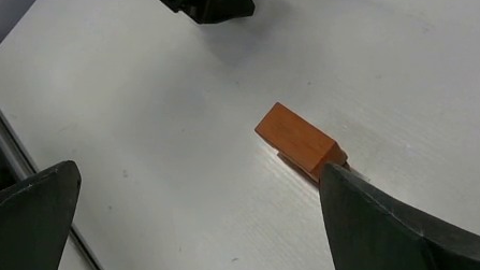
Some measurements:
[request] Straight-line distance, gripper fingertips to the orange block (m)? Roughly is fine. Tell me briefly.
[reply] About 0.18 meters straight-line.
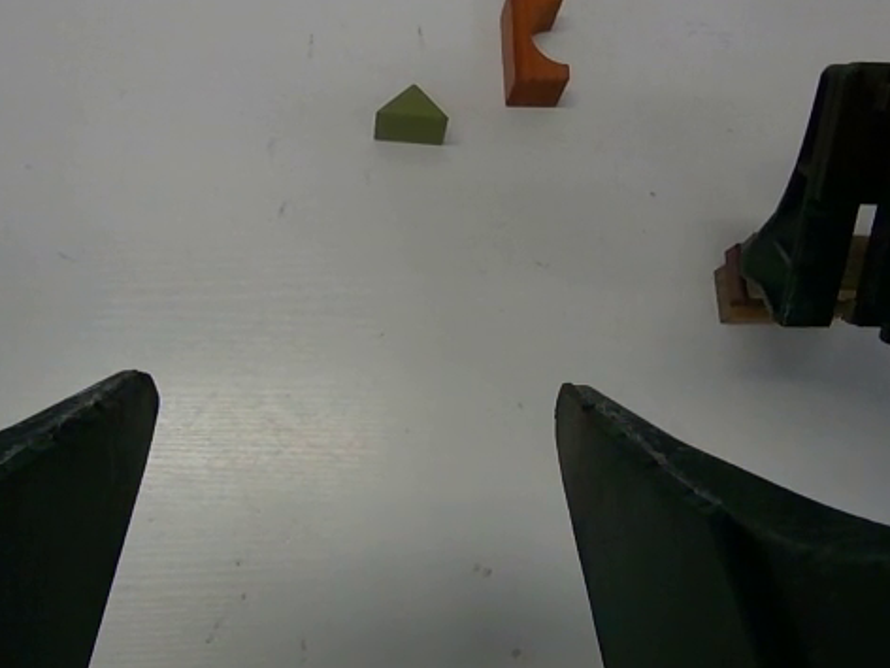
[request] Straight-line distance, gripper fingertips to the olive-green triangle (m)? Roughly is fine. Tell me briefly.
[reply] About 0.27 meters straight-line.
